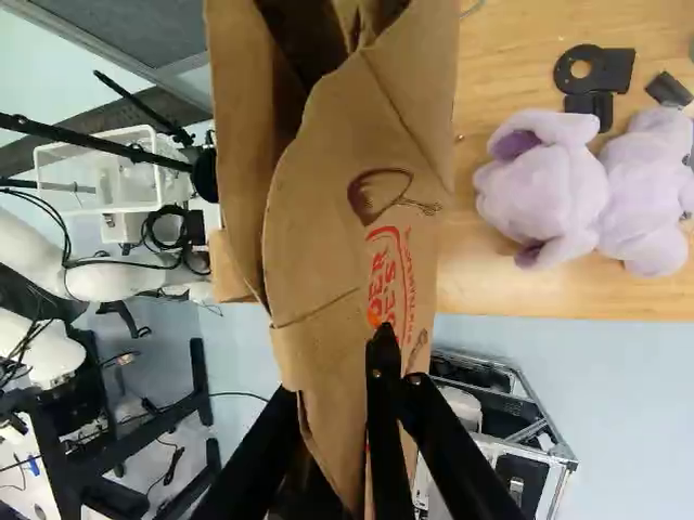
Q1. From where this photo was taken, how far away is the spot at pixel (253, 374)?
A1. ~1573 millimetres.

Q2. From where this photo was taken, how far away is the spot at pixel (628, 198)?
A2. ~301 millimetres.

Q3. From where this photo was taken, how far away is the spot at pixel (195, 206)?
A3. ~889 millimetres.

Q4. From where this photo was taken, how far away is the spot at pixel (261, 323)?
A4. ~1505 millimetres.

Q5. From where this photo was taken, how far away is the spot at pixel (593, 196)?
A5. ~274 millimetres.

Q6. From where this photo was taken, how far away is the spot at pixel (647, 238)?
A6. ~325 millimetres.

